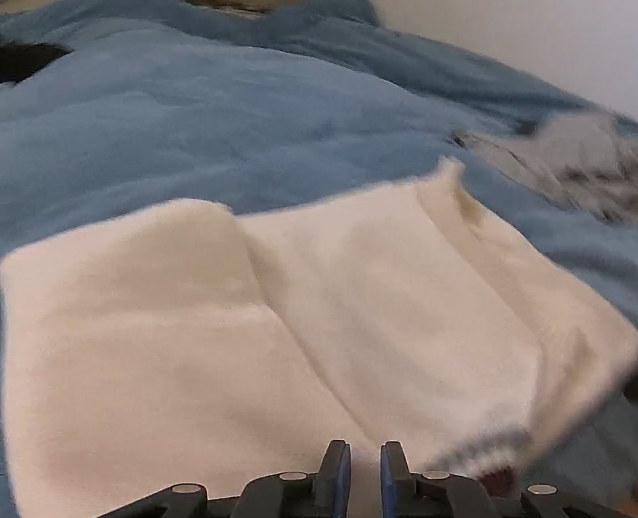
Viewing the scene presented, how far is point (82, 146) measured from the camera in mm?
408

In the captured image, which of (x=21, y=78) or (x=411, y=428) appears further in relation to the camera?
(x=21, y=78)

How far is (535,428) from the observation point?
0.174 meters

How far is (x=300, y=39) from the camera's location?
1.393 metres

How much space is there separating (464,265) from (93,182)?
282 millimetres

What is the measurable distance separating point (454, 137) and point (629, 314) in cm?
26.2

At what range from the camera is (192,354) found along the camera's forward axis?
6.88 inches

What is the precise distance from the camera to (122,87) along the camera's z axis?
570 millimetres

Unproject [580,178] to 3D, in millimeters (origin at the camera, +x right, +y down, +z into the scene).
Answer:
(248, -87, 421)

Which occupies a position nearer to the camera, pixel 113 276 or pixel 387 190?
pixel 113 276

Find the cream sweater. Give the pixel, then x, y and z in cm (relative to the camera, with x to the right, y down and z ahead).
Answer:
[254, 345], at (-2.5, 3.3, 18.7)

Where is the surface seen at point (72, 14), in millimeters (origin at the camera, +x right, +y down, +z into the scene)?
(-725, -741, 1161)

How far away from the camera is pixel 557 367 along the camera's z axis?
0.205 m

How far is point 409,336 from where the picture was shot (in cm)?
21.6

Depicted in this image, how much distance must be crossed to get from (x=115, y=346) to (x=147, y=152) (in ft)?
0.889

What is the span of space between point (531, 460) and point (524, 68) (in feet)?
3.809

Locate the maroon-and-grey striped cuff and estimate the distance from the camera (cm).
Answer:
(487, 462), 15.2 cm

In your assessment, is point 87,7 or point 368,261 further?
point 87,7

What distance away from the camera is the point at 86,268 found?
0.192 metres
